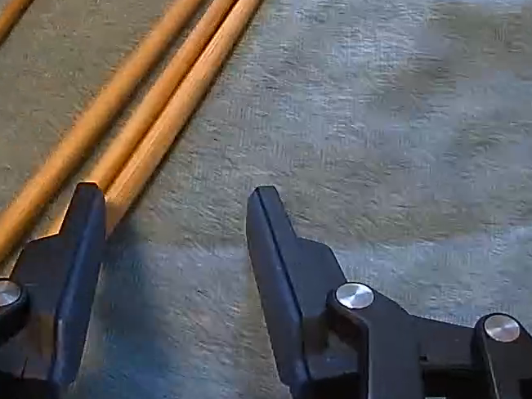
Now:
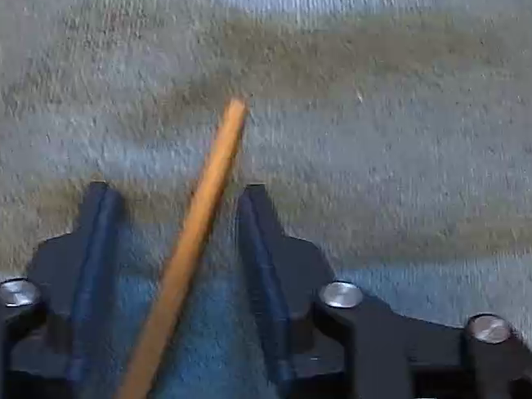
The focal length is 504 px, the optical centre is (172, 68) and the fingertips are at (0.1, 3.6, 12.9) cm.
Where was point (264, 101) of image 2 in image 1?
[490, 74]
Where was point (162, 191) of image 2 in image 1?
[423, 153]
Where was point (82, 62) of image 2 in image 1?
[334, 49]
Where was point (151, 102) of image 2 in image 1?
[402, 77]
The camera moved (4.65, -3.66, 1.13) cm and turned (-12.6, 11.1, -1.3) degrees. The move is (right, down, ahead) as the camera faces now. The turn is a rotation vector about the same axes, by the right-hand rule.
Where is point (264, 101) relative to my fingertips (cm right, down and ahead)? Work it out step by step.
Same point in image 1: (490, 74)
Lens distortion: noticeable, but triangulation still works here
With the camera's turn undone = (490, 74) rotated by (12.6, -11.1, 1.3) degrees = (372, -28)
Disparity in y = -28 - 101 = -129 px
Pixels from centre = -28 - 68 = -96 px
Depth = (focal length × move down - pixels from centre × move ahead) / disparity = (504 × (-3.66) - (-96) × 1.13) / (-129) = (-1844.64 - (-108.48)) / (-129) = -1736.16 / (-129) = 13.5 cm
Right of the camera = (x - centre x) × depth / focal length = (264 - 172) × 13.5 / 504 = 2.5 cm
Down from the camera = (y - centre y) × depth / focal length = (101 - 68) × 13.5 / 504 = 0.9 cm
Offset = (right, down, depth) - fingertips = (2.5, 0.9, 13.5) - (0.1, 3.6, 12.9) = (2.4, -2.7, 0.6) cm
Is that point where the fingertips would close? no
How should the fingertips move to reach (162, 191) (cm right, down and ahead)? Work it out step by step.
Same point in image 1: (423, 153)
Lens distortion: noticeable, but triangulation still works here
With the camera's turn undone = (423, 153) rotated by (12.6, -11.1, 1.3) degrees = (307, 43)
Disparity in y = 43 - 191 = -148 px
Pixels from centre = 43 - 68 = -25 px
Depth = (focal length × move down - pixels from centre × move ahead) / disparity = (504 × (-3.66) - (-25) × 1.13) / (-148) = (-1844.64 - (-28.25)) / (-148) = -1816.39 / (-148) = 12.3 cm
Right of the camera = (x - centre x) × depth / focal length = (162 - 172) × 12.3 / 504 = -0.2 cm
Down from the camera = (y - centre y) × depth / focal length = (191 - 68) × 12.3 / 504 = 3.0 cm
Offset = (right, down, depth) - fingertips = (-0.2, 3.0, 12.3) - (0.1, 3.6, 12.9) = (-0.3, -0.6, -0.6) cm
Is that point where the fingertips would close? yes
